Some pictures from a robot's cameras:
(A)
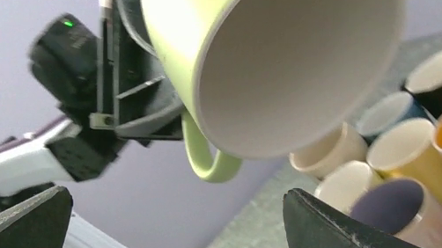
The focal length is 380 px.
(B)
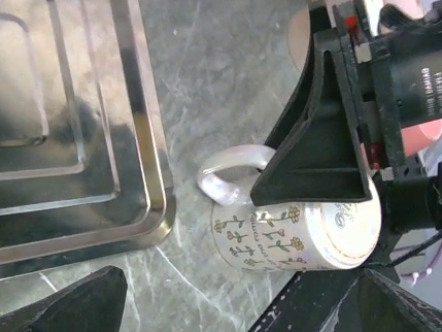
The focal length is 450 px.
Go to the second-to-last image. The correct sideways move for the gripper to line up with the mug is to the right.
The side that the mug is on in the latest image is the right.
